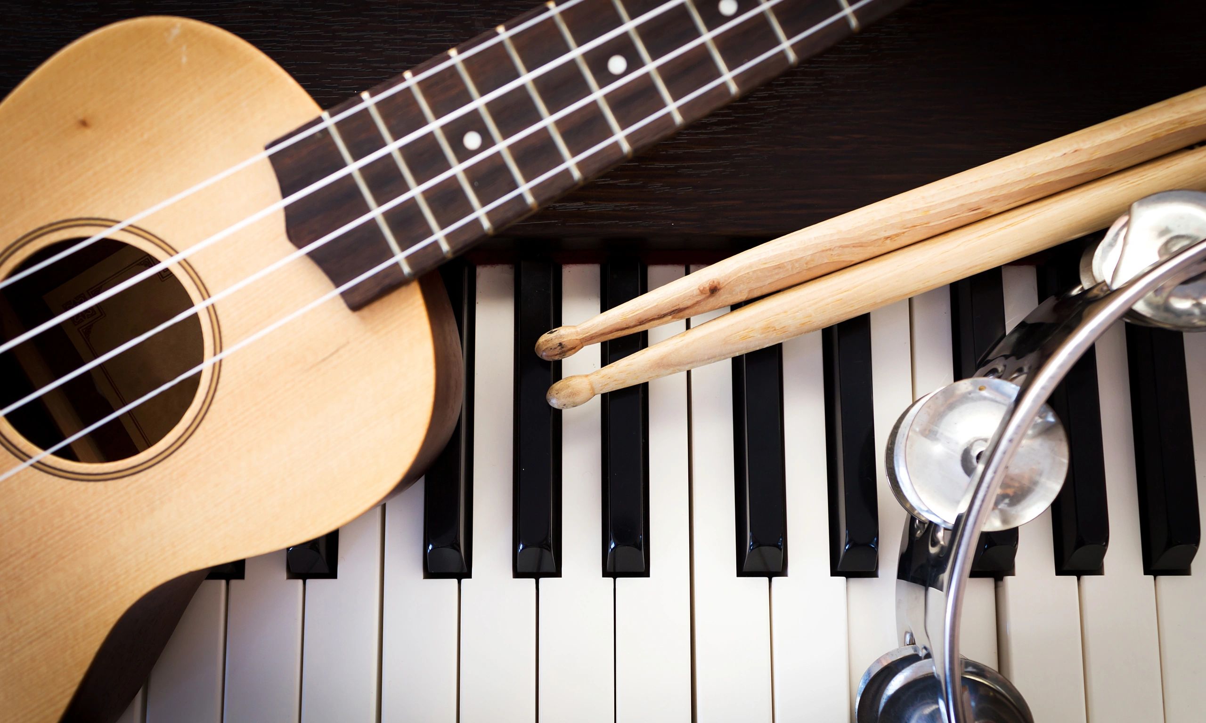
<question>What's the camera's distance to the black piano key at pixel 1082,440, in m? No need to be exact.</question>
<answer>0.24 m.</answer>
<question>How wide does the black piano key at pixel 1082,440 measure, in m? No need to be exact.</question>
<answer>0.01 m.</answer>
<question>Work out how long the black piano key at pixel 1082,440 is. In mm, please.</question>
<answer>98 mm.</answer>
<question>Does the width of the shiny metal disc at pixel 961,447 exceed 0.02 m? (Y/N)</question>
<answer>Y.</answer>
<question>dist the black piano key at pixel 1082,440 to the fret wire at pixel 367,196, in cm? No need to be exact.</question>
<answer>22 cm.</answer>
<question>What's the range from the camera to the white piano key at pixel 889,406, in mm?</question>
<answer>244 mm.</answer>
